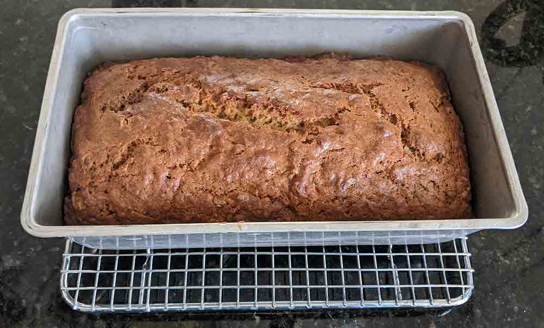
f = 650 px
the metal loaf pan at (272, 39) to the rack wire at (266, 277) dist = 15 cm
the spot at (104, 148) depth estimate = 36 cm
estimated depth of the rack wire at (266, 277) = 37 cm
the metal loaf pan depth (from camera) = 40 cm
